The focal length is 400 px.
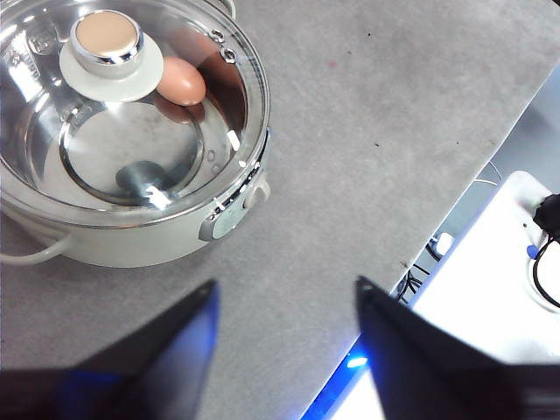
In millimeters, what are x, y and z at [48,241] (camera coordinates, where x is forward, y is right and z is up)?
(304, -181, -24)

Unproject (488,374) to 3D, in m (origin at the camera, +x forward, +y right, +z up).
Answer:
(0.061, 0.031, -0.025)

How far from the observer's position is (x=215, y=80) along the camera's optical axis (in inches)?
15.56

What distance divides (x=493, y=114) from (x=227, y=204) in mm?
463

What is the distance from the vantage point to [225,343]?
1.311ft

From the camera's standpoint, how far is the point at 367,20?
59.9 cm

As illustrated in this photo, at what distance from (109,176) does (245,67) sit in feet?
0.580

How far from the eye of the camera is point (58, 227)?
28.1 centimetres

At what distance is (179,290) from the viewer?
0.407 m

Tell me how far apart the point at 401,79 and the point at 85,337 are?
20.07 inches

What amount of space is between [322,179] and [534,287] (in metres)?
0.318

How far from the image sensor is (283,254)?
445 millimetres

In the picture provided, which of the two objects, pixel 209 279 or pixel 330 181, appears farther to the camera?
pixel 330 181

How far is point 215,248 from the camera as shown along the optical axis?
1.410 ft

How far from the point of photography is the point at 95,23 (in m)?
0.266

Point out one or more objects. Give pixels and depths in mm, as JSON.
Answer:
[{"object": "egg", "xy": [181, 81], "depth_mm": 400}]

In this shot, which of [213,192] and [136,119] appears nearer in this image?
[213,192]

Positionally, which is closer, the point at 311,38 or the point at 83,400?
the point at 83,400
